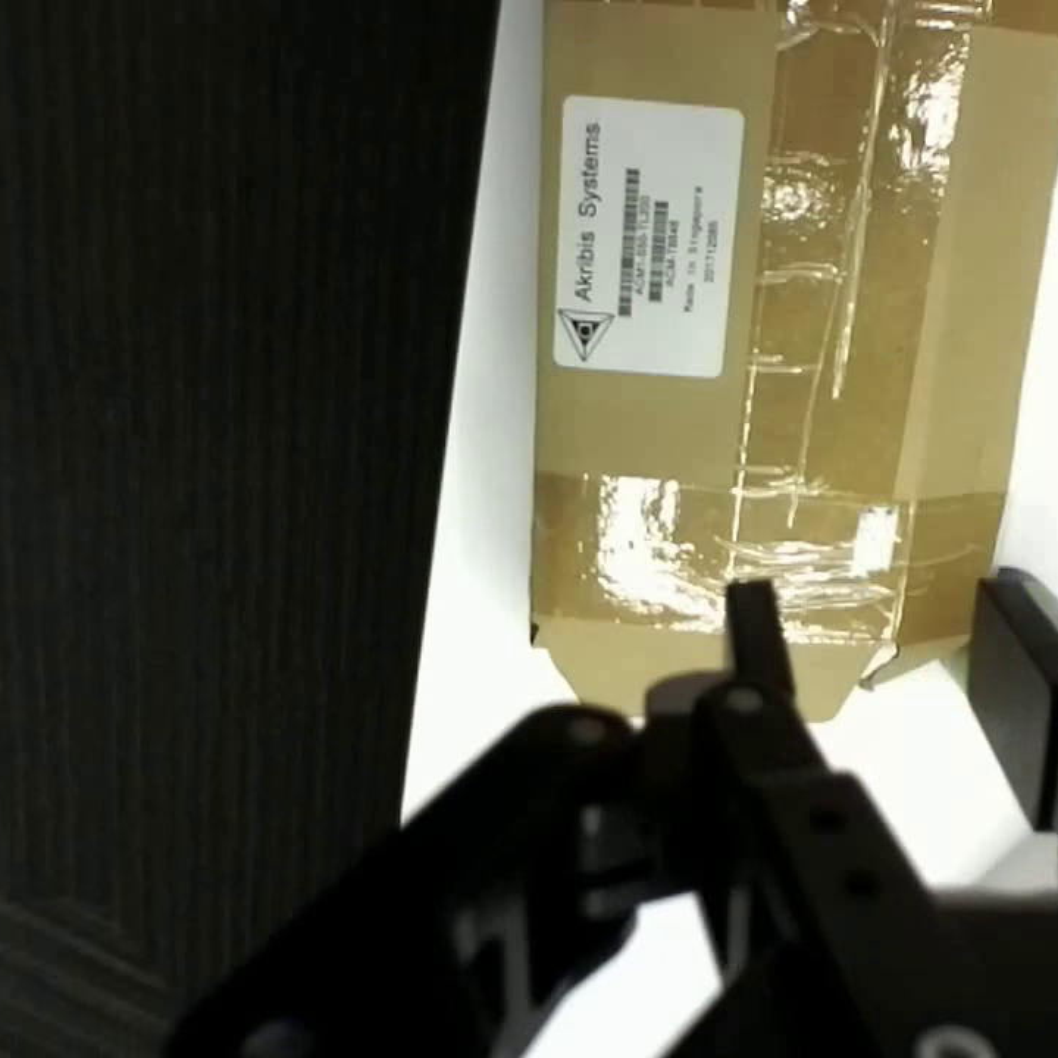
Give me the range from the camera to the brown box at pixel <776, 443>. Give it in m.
0.346 meters
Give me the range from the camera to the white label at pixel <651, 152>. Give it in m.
0.303 meters
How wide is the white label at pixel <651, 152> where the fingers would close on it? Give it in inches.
2.0 inches
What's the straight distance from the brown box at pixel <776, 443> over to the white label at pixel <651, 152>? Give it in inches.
3.8 inches
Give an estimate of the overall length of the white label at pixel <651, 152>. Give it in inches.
3.1 inches
